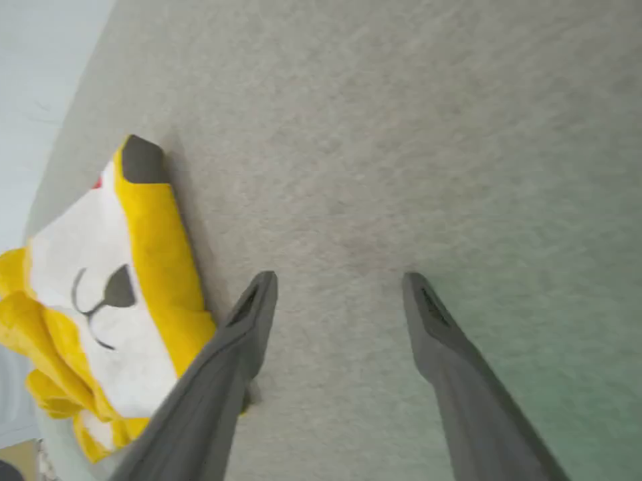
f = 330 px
Report the depth value at the spot at (574, 37). (Unit: cm) Reply in plain English.
Answer:
Measured from the camera, the spot at (574, 37) is 7.7 cm away.
the depth at the spot at (460, 225)? (Unit: cm) Reply in plain English.
Answer:
The depth at the spot at (460, 225) is 9.4 cm.
So which is further, the spot at (504, 340) or the spot at (17, 313)? Reply in plain English.
Answer:
Out of the spot at (504, 340) and the spot at (17, 313), the one further from the camera is the spot at (17, 313).
